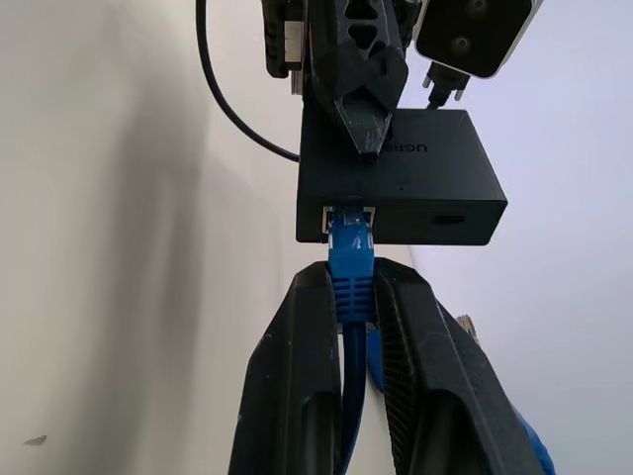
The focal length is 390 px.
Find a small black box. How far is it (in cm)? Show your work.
Pixel: (431, 187)
Edge pixels: (299, 172), (498, 181)
Size in pixels = √((498 - 299)² + (181 - 172)²) = 199 px
Real size ≈ 5.6 cm
Depth = focal length × real size / size in pixels = 390 × 5.6 / 199 = 11.0 cm
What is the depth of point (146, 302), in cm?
20.1
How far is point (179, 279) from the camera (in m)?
0.230
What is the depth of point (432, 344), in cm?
6.4
